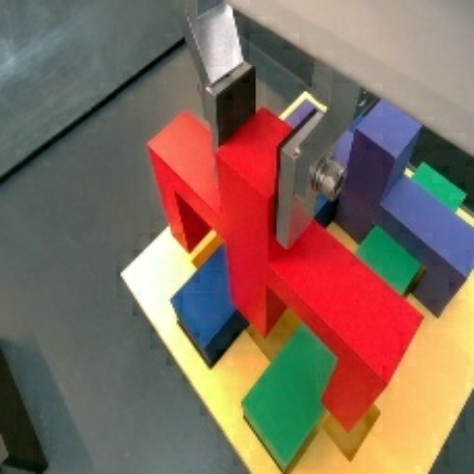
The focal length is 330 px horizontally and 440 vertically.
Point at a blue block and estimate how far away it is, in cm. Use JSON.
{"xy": [204, 308], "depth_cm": 21.7}
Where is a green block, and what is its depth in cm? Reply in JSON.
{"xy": [283, 408], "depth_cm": 18.9}
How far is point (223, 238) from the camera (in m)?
0.17
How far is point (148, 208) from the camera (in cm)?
35.7
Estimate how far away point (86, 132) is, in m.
0.41
